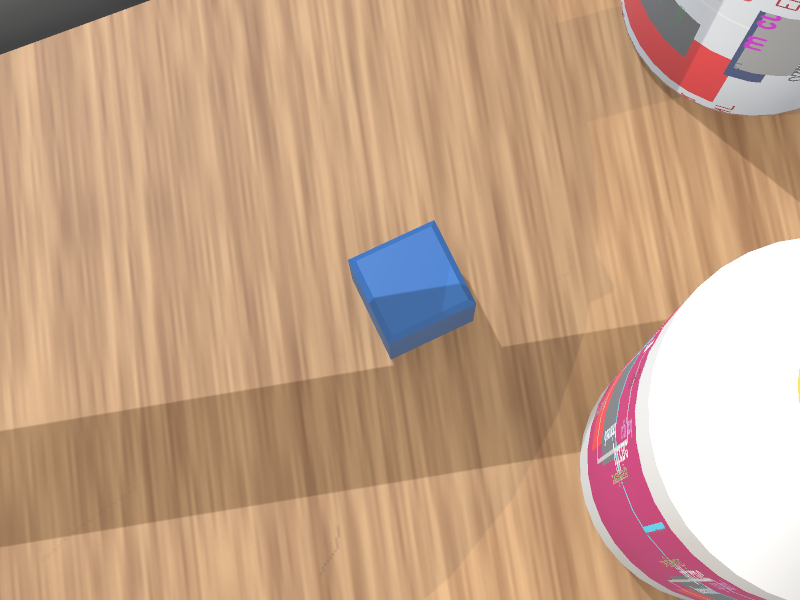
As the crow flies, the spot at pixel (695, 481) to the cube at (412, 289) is 10.5 cm.
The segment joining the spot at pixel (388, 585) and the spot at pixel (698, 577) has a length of 8.9 cm.
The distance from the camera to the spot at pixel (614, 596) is 30.3 cm.
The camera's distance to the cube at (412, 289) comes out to 29.7 cm.
